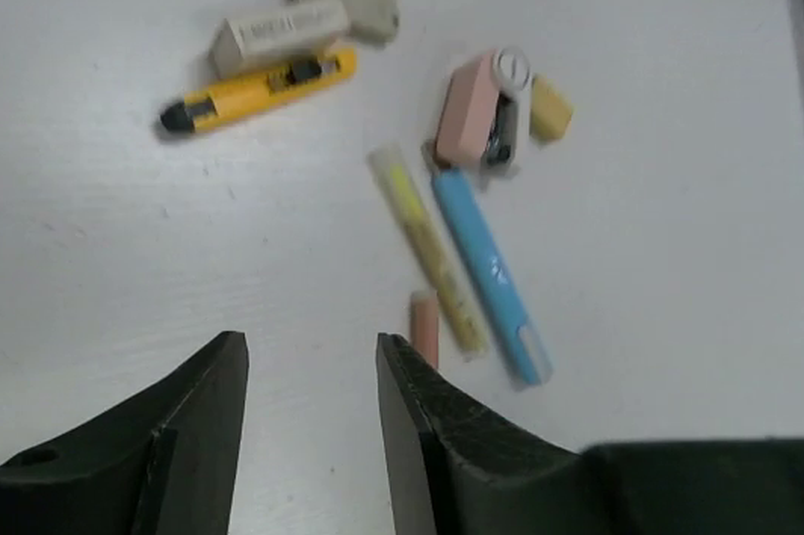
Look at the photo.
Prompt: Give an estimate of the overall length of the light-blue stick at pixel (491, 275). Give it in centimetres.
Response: 12.4 centimetres

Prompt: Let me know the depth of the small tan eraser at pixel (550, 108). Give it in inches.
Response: 13.0 inches

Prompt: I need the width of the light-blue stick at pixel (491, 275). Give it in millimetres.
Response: 20 millimetres

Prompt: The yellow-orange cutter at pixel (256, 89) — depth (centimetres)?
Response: 26.0 centimetres

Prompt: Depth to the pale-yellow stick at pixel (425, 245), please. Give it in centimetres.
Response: 29.4 centimetres

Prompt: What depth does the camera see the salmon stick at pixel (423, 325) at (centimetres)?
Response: 29.1 centimetres

